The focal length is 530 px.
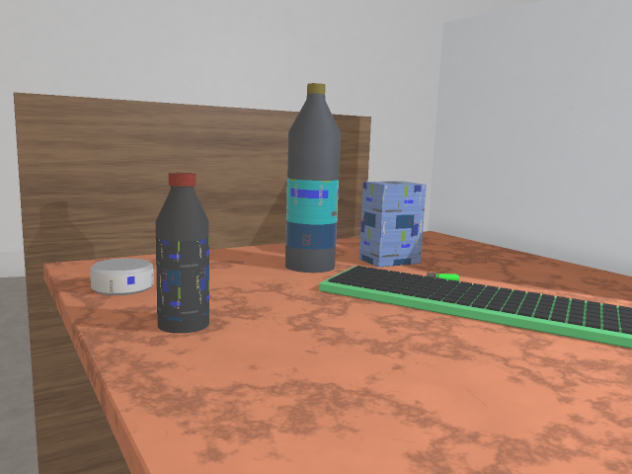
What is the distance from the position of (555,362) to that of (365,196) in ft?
1.611

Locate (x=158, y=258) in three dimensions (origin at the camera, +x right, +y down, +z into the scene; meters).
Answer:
(-0.176, 0.024, 0.589)

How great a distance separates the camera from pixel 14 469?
142.9 centimetres

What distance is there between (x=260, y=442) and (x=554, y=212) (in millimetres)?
876

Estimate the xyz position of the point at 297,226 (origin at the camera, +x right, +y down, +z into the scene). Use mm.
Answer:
(-30, -17, 878)

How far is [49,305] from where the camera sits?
1.177 m

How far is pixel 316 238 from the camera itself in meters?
0.876

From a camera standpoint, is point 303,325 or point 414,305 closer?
point 303,325

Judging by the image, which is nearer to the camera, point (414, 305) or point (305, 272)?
point (414, 305)

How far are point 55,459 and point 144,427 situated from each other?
3.417 feet

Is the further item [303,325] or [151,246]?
[151,246]

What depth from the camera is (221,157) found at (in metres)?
1.333

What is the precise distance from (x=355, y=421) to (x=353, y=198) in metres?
1.188

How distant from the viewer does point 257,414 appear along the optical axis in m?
0.427

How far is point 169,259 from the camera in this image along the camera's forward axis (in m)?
0.579

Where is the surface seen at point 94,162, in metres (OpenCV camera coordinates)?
(-0.495, -0.167, 1.175)

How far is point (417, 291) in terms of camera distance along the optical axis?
2.423ft

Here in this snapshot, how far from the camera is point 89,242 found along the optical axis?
1.199 metres

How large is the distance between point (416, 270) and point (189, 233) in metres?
0.480

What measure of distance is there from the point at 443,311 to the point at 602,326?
18.6 centimetres

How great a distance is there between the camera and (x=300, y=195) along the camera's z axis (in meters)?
0.866

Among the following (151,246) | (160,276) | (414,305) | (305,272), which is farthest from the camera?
(151,246)

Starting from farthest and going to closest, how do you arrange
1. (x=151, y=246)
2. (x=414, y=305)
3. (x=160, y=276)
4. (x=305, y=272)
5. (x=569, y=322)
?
1. (x=151, y=246)
2. (x=305, y=272)
3. (x=414, y=305)
4. (x=569, y=322)
5. (x=160, y=276)
